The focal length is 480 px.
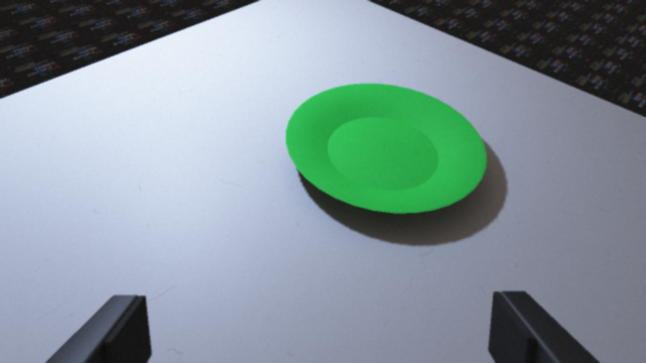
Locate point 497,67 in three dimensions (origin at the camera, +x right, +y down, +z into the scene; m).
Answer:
(0.222, -0.146, 0.609)

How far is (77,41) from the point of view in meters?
2.219

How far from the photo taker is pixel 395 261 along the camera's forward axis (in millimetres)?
379

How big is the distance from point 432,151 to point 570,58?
233.3 cm

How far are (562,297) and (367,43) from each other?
0.399 meters

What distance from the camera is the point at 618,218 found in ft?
1.409

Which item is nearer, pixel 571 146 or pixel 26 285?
pixel 26 285

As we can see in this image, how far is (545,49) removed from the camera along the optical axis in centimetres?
246.9

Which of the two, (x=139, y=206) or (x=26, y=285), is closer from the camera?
(x=26, y=285)

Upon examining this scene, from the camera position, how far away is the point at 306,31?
0.642 meters

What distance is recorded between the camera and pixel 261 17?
66.3 centimetres

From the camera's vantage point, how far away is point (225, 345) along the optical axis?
0.320m

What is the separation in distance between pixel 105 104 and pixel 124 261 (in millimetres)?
212

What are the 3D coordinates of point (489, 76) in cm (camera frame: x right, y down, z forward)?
(20.6, -13.1, 59.1)

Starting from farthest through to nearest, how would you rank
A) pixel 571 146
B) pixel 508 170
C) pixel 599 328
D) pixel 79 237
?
pixel 571 146
pixel 508 170
pixel 79 237
pixel 599 328

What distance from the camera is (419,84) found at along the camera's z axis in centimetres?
56.8

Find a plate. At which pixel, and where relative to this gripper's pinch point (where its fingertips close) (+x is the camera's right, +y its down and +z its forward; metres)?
[386, 147], offset (0.063, -0.064, 0.369)

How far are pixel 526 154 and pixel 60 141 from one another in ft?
1.502
